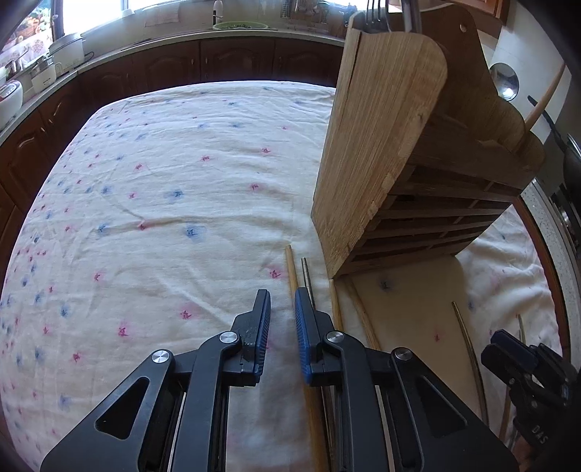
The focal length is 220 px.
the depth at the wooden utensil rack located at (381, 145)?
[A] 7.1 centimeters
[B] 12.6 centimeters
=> A
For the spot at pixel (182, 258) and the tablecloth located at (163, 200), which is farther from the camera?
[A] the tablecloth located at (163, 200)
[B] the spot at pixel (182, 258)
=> A
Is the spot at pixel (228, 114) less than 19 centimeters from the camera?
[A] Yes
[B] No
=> B
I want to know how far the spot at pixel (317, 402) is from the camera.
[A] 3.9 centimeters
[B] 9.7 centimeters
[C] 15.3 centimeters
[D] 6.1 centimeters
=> B
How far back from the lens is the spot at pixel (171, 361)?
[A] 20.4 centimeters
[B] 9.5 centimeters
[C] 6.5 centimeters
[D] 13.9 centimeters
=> C
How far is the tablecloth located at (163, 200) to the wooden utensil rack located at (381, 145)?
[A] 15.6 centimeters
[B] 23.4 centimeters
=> A
